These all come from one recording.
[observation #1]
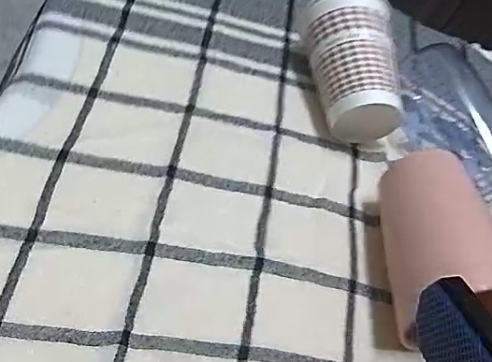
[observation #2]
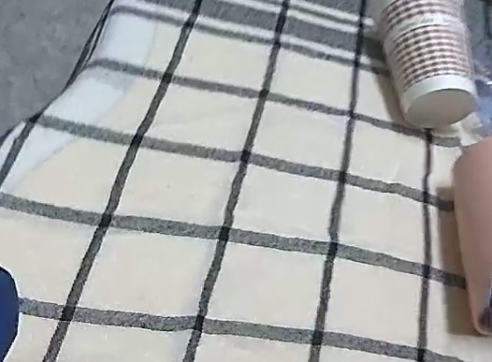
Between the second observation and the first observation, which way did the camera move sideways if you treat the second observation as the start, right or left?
Right

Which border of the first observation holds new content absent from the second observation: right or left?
Right

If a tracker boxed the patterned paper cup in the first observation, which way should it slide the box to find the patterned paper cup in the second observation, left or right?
Right

